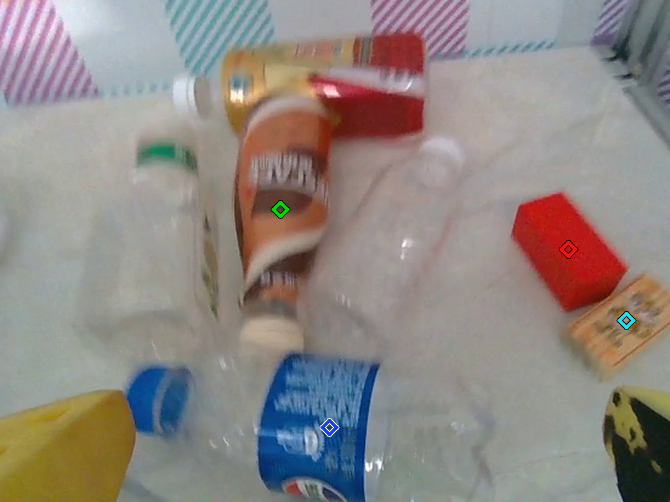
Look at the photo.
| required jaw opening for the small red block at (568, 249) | 38 mm |
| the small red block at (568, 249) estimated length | 66 mm |
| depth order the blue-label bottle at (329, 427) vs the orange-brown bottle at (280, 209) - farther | the orange-brown bottle |
